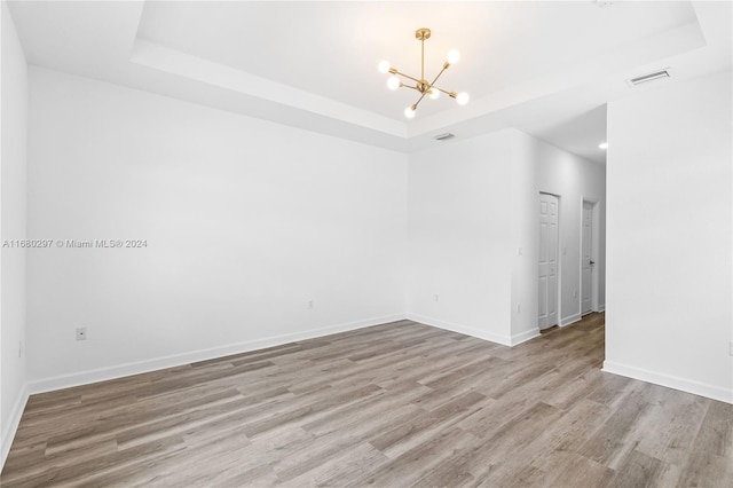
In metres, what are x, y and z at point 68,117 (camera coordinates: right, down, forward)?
(-2.66, -1.13, 3.18)

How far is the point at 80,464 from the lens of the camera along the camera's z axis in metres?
2.11

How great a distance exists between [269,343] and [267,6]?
3491 mm

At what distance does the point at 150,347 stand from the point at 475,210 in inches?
167

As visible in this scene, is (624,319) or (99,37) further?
(624,319)

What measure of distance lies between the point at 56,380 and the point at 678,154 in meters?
5.90

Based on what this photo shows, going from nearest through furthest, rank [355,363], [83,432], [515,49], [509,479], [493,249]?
[509,479]
[83,432]
[515,49]
[355,363]
[493,249]

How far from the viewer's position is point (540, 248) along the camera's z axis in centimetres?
530

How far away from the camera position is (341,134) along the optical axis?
16.2 feet

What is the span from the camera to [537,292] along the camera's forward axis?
517 cm

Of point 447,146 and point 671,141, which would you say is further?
point 447,146

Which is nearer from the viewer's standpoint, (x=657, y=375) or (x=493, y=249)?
(x=657, y=375)

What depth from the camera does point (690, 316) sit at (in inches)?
126

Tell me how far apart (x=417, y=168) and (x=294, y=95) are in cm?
254

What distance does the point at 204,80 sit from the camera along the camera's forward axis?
3346 mm

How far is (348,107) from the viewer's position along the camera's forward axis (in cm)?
447

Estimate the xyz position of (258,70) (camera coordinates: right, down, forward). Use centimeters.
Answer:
(-108, -172, 355)

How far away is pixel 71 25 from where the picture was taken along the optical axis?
248 centimetres

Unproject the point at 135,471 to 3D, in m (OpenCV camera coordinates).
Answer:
(-1.32, 1.30, 2.05)

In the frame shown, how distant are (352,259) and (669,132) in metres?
3.83

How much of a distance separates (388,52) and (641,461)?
3537mm

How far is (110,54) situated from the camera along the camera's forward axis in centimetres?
286

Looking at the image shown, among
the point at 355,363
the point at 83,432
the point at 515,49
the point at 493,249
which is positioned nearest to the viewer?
the point at 83,432
